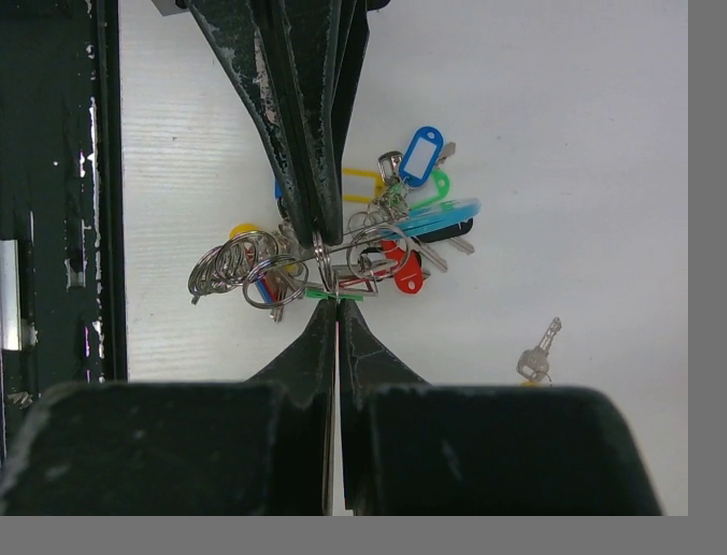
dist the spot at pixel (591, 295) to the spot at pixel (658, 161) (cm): 12.3
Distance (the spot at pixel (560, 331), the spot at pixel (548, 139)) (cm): 14.9
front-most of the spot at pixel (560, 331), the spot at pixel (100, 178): spot at pixel (100, 178)
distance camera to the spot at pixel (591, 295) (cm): 33.0
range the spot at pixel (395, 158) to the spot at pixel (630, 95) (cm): 20.5
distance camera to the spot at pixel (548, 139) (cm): 32.1
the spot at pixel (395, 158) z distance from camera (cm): 29.9
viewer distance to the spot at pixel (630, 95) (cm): 33.3
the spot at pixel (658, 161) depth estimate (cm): 33.8
